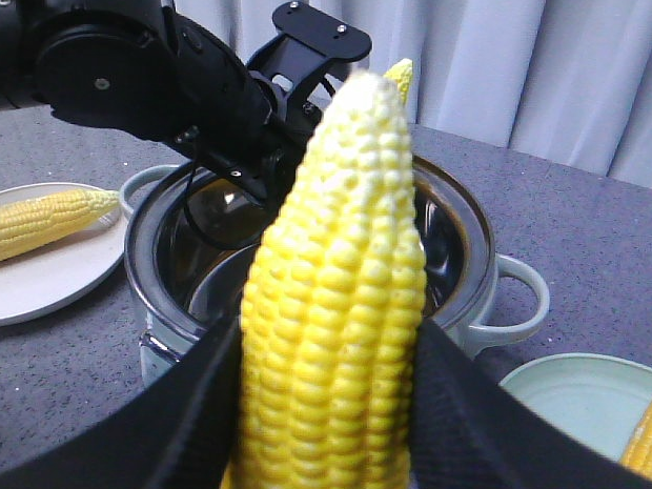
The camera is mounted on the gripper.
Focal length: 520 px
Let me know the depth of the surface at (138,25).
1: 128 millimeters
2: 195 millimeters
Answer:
2
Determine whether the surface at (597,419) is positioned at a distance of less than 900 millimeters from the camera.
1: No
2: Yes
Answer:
2
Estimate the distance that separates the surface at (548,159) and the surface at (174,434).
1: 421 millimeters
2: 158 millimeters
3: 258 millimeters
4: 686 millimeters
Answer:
4
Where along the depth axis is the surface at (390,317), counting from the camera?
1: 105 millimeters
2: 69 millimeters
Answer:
1
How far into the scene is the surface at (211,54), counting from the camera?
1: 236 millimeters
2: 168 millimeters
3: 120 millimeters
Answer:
1
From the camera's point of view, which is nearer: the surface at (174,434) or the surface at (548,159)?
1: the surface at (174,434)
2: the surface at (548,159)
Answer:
1
